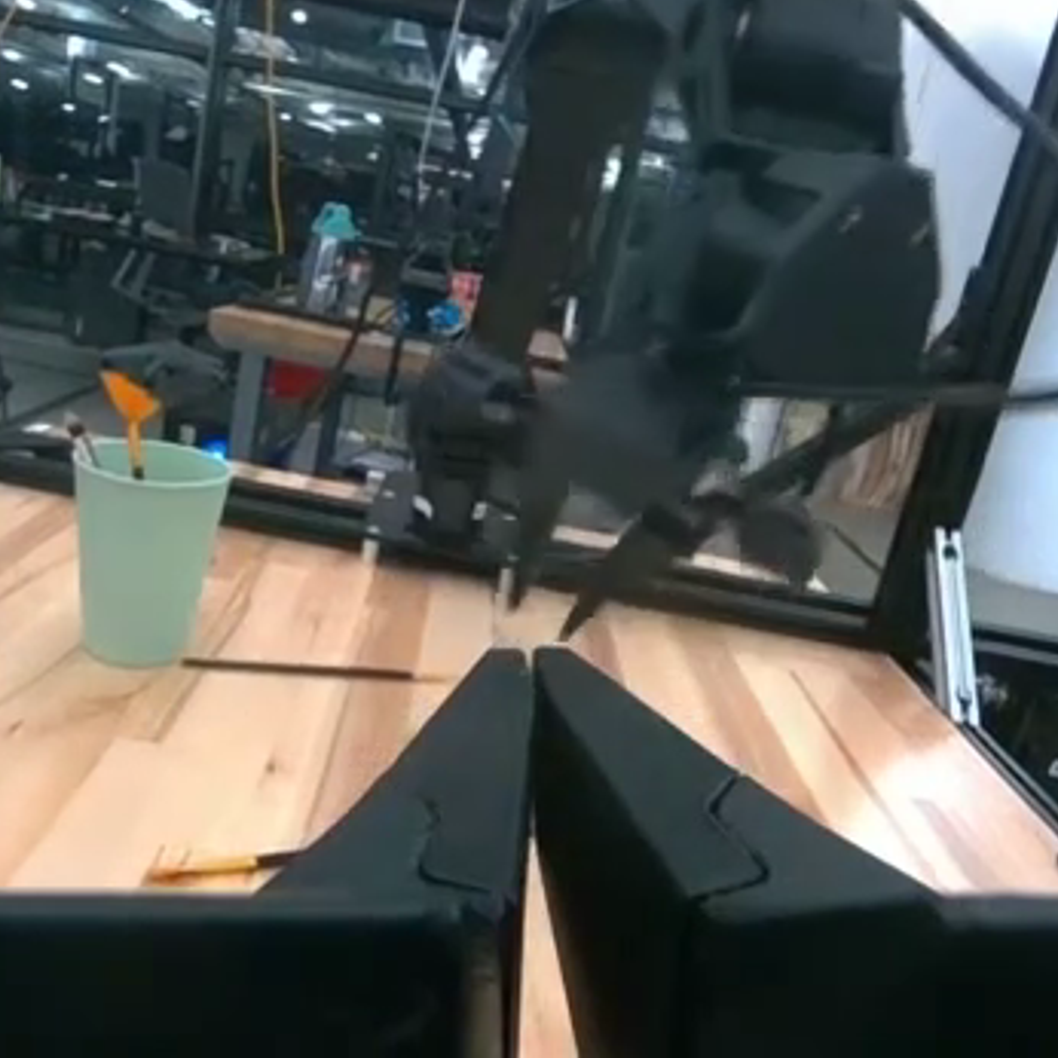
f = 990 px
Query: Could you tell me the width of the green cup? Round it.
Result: Approximately 7 cm.
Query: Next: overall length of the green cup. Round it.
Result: Approximately 12 cm.
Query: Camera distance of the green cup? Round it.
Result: Approximately 49 cm.
